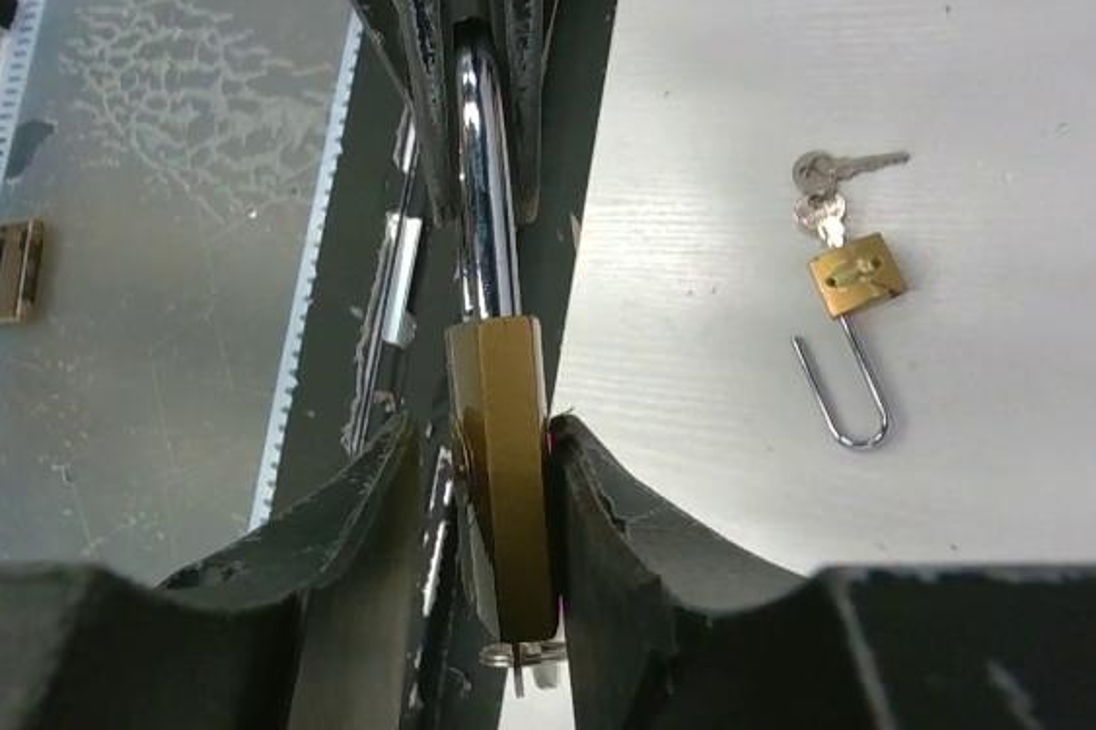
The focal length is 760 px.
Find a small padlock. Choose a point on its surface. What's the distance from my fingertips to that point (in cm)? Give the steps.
Where the fingertips would meet: pixel (484, 429), depth ≈ 14.9 cm
Small padlock: pixel (855, 273), depth ≈ 30.3 cm
Forward = object depth − fingertip depth = 30.3 − 14.9 = 15.4 cm
Right of the fingertips ≈ 14.7 cm
Down from the fingertips ≈ -4.5 cm
Distance = √(forward² + right² + down²) = √(15.4² + 14.7² + (-4.5)²) = 21.8 cm
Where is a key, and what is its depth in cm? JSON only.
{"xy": [816, 174], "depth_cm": 32.4}
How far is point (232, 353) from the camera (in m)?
0.464
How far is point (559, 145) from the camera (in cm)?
38.9
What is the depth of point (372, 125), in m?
0.441
